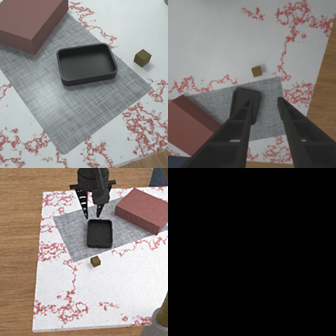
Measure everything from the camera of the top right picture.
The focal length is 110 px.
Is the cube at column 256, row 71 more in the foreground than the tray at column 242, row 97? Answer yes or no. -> Yes.
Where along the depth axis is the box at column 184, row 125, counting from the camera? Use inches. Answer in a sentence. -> The distance between the camera and the box at column 184, row 125 comes out to 17.8 in.
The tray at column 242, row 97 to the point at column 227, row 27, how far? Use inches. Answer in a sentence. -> Between the tray at column 242, row 97 and the point at column 227, row 27, the distance is 10.6 in.
